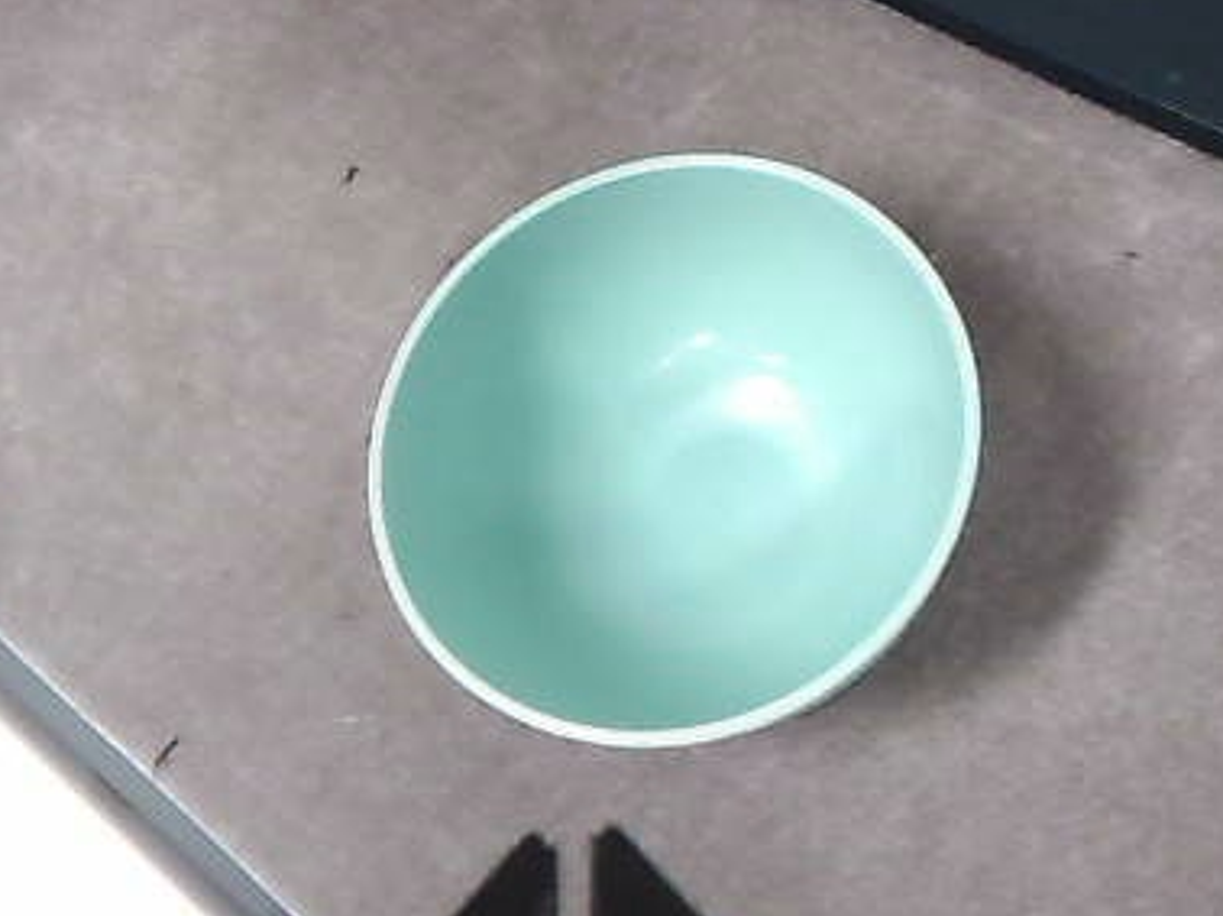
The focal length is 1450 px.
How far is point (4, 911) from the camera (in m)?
0.359
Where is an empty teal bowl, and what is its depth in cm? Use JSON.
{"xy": [671, 448], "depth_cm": 33.3}
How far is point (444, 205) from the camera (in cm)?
37.9
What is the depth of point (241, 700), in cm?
35.5
